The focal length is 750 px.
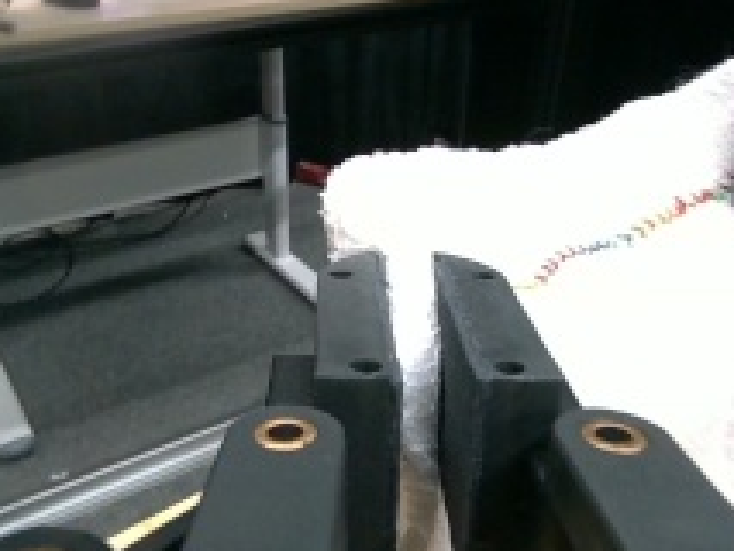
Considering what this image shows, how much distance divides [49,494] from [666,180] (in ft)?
4.28

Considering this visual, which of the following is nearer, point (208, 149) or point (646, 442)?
point (646, 442)

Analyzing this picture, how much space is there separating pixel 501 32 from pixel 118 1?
0.68 m

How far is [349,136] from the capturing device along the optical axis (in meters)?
2.47

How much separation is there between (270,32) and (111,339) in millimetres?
871

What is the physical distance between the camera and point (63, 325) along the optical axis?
1.67 metres

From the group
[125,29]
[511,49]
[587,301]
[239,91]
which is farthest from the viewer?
[239,91]

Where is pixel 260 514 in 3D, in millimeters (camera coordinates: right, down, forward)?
(-9, 19, 60)

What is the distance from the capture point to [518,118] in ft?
4.88

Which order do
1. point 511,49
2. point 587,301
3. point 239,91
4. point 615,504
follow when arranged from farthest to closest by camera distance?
point 239,91, point 511,49, point 587,301, point 615,504

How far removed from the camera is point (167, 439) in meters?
1.38

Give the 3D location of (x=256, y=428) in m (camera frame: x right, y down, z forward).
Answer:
(-0.011, 0.015, 0.072)

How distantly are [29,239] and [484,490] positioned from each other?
2140 mm

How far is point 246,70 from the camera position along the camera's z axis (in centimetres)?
206.0

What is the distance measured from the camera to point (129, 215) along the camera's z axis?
2.14 m

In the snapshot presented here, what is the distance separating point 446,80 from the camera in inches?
101.22

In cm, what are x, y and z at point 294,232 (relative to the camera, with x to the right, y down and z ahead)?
(-20.6, -12.0, 209.5)

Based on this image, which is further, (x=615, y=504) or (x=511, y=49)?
(x=511, y=49)

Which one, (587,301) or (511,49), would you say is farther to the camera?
(511,49)

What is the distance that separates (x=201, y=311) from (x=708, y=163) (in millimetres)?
1653

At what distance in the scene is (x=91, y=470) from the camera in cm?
130.1

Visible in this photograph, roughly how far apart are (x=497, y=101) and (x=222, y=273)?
817 millimetres

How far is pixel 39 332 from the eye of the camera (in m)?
1.64
